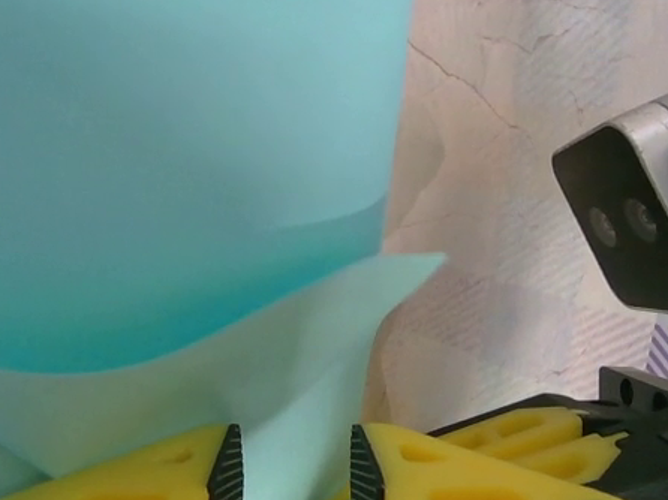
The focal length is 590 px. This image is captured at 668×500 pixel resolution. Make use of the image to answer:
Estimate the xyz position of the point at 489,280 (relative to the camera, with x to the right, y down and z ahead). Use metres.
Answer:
(0.045, 0.009, 0.176)

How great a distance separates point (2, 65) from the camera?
5.7 cm

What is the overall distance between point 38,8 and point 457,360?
0.140 m

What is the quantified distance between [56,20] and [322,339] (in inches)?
2.63

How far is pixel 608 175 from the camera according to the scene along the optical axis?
0.406ft

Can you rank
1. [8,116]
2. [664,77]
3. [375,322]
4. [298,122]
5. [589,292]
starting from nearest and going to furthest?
[8,116] < [298,122] < [375,322] < [589,292] < [664,77]

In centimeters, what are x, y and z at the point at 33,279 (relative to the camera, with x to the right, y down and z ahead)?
(-3.5, 0.3, 6.5)

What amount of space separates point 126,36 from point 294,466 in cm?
8.0

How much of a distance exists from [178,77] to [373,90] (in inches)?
1.78

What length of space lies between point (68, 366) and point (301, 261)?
4.4cm

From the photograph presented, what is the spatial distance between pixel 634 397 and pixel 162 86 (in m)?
0.133

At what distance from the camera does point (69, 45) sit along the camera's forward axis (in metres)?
0.062

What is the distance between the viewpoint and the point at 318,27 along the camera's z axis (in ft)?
0.309

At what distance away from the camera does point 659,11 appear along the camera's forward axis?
10.66 inches

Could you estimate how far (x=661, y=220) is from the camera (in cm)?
11.3

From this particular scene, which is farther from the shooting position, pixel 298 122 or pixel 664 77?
pixel 664 77

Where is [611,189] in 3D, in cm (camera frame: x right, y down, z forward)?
(5.7, -1.3, 12.5)

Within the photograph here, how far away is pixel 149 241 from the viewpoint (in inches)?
3.03

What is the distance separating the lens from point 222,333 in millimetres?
85

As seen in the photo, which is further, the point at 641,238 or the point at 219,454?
the point at 641,238

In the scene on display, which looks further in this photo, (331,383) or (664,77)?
(664,77)

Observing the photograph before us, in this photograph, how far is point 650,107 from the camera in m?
0.110

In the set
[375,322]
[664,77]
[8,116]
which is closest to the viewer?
[8,116]
